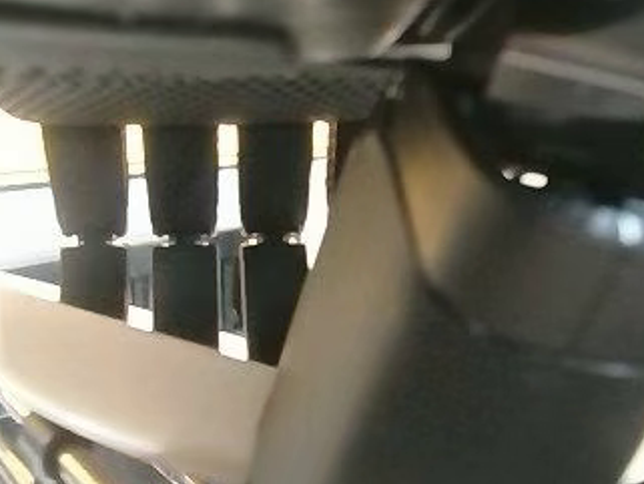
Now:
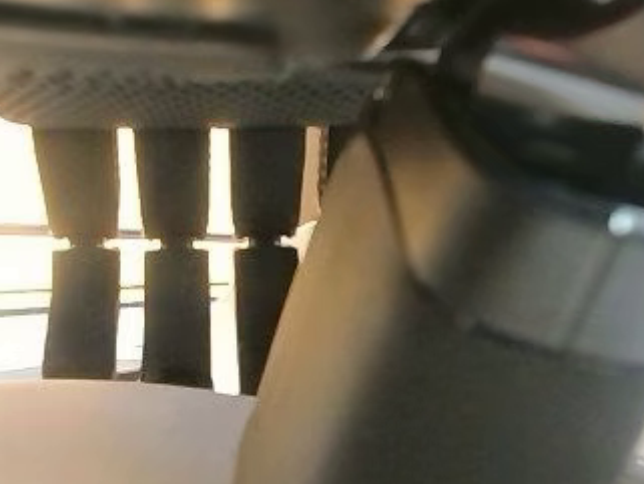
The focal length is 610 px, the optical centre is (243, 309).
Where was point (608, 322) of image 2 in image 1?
moved
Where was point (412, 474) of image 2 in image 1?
on the gripper
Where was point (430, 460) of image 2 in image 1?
on the gripper
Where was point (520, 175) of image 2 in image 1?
on the gripper
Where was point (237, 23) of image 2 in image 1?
on the gripper
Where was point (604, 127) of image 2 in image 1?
on the gripper
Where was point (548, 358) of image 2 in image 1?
on the gripper
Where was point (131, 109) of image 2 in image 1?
on the gripper
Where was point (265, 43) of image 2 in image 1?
on the gripper
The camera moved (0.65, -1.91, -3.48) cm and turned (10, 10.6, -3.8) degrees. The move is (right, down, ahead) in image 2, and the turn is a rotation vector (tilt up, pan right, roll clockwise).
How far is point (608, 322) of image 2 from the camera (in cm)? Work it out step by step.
Same point in image 1: it moved, so can't triangulate
Depth ≈ 5.2 cm
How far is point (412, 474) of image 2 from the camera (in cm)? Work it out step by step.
Same point in image 1: it moves with the camera, so can't triangulate
Depth ≈ 6.0 cm
